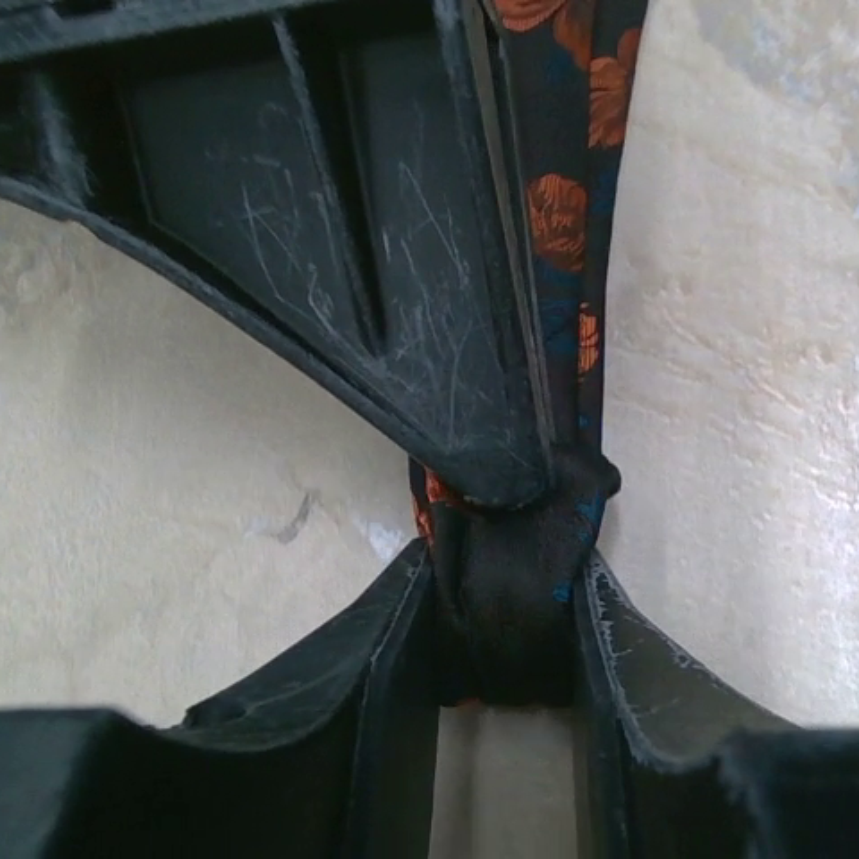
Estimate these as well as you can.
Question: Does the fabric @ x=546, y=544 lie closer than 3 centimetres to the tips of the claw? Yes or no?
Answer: Yes.

